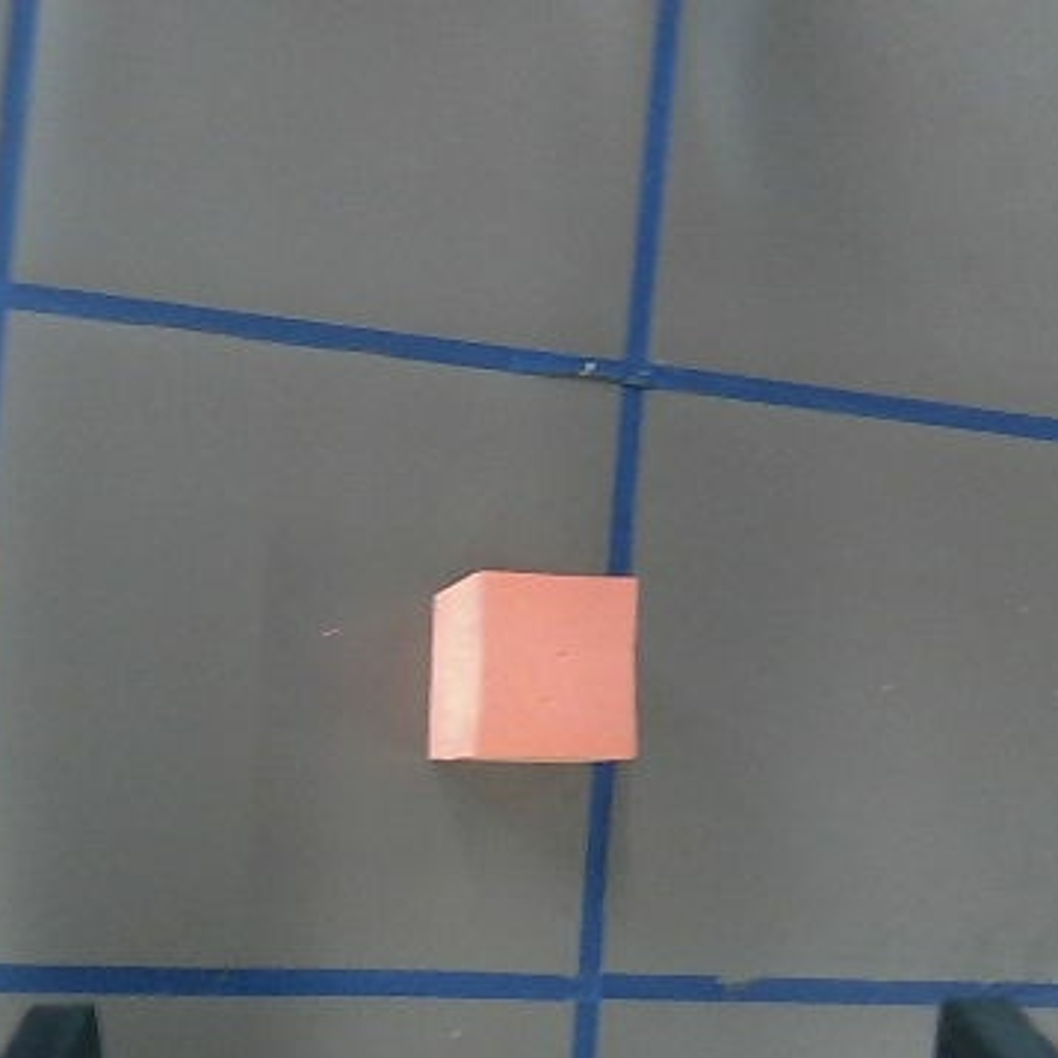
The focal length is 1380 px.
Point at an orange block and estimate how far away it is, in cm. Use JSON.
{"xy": [530, 651], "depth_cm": 46.4}
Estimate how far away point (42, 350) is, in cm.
49.1
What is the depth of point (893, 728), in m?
0.556
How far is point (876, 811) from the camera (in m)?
0.553
